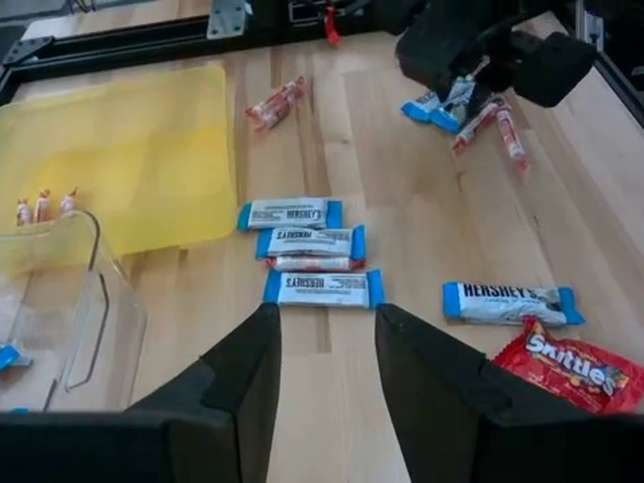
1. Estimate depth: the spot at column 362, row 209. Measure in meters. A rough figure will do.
0.40 m or so.
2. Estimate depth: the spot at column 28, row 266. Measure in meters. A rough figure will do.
0.38 m or so.
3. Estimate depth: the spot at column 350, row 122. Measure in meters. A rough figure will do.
0.48 m or so.
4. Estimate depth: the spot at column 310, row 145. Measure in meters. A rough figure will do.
0.46 m or so.
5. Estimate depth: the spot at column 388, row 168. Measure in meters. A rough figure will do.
0.43 m or so.
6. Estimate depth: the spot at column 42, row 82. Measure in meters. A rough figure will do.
0.58 m or so.
